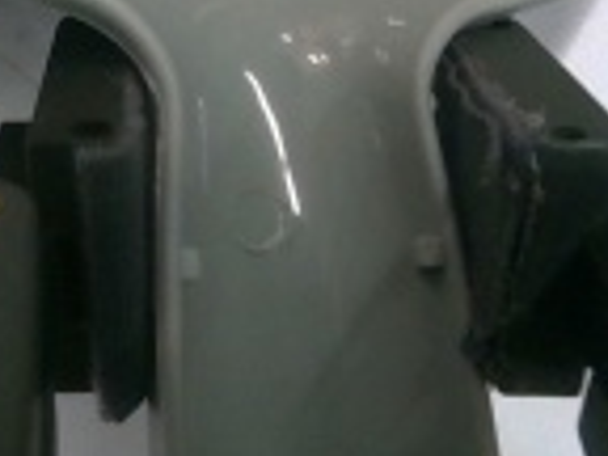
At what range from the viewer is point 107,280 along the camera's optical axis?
0.081 m

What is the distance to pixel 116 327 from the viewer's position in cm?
8.3

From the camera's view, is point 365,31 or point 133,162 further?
point 365,31

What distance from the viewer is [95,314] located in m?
0.083

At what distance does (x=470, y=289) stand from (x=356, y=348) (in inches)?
0.50

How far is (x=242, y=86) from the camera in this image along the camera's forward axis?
3.86 inches

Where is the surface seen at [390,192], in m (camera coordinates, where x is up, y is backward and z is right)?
(0.004, -0.096, 0.009)

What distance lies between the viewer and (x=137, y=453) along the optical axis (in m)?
0.118

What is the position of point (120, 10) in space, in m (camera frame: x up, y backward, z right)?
(0.022, -0.089, -0.018)

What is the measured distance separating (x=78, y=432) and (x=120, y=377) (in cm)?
3.4

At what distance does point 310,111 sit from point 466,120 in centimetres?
1.7

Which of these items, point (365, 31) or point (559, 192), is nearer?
point (559, 192)

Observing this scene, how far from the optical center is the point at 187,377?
87 mm

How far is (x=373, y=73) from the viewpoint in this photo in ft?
0.332

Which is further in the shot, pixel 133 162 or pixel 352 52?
pixel 352 52

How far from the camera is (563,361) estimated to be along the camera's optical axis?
91mm

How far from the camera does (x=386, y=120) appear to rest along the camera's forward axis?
99 millimetres

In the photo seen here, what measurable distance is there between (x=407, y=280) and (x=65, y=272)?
34 millimetres

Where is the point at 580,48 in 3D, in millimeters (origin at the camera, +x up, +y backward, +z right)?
(29, -150, 44)

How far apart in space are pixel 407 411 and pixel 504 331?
0.012m
